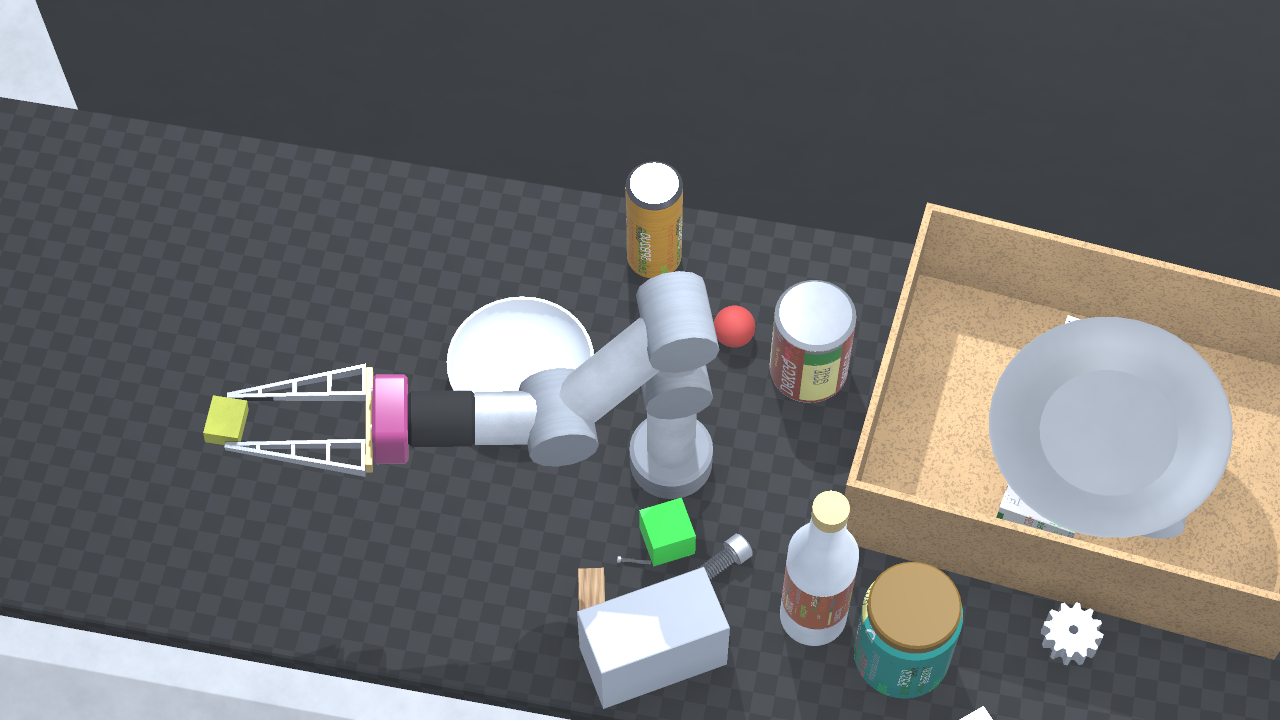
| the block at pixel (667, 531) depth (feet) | 7 |
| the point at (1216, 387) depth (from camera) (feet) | 7 |
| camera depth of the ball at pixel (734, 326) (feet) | 7 |
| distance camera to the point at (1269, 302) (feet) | 7 |
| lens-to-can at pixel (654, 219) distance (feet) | 7 |
